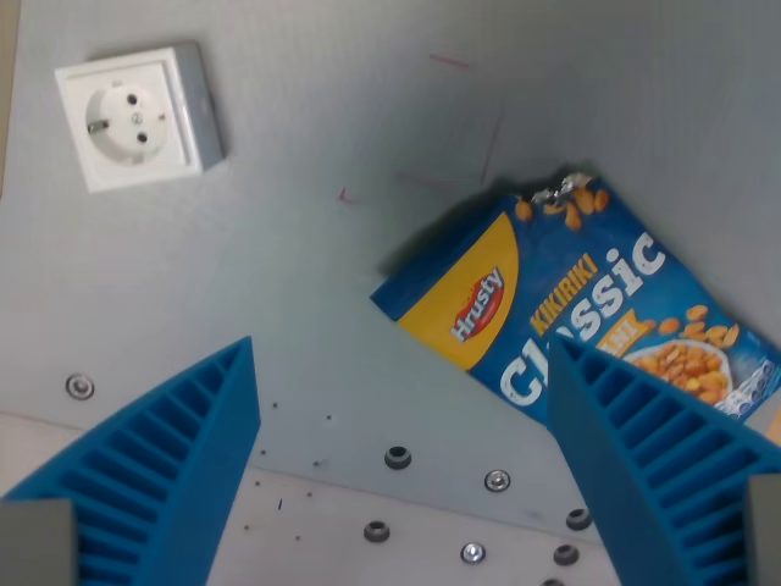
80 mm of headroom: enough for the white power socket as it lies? yes
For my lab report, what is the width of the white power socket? 73 mm
